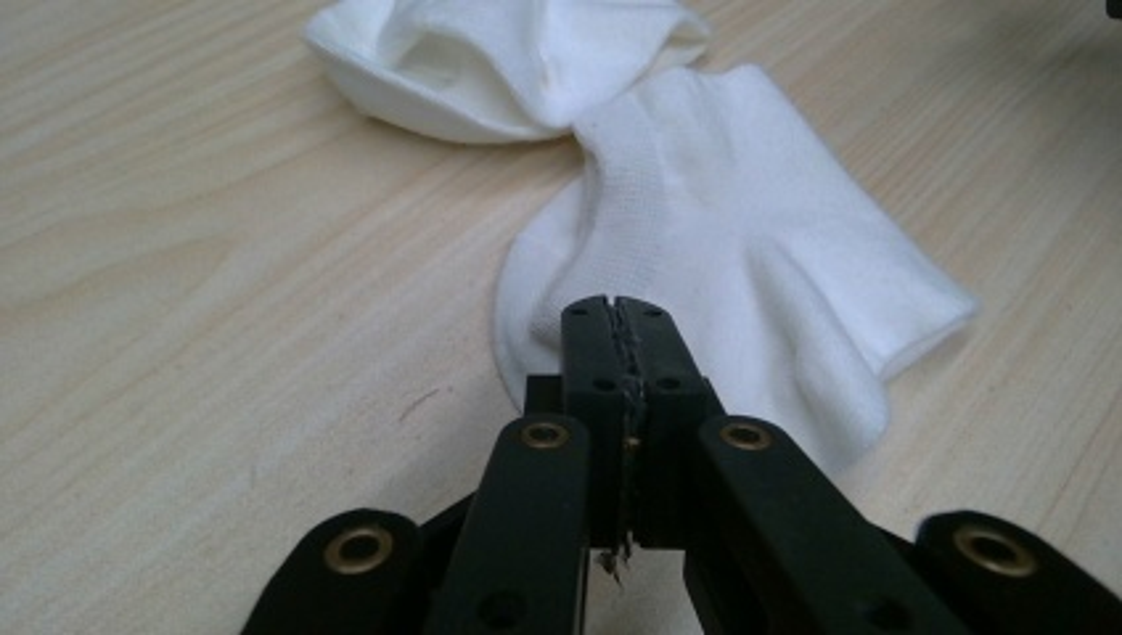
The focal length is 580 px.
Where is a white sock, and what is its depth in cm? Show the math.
Position in the image: (715, 220)
Endpoints: (572, 183), (884, 425)
Span in pixels = sqrt((884 - 572)^2 + (425 - 183)^2) = 395 px
True span ≈ 8.7 cm
Depth = focal length * true span / span in pixels = 580 * 8.7 / 395 = 12.8 cm
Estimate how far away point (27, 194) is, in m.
0.131
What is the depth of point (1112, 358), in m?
0.133
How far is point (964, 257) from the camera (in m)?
0.143
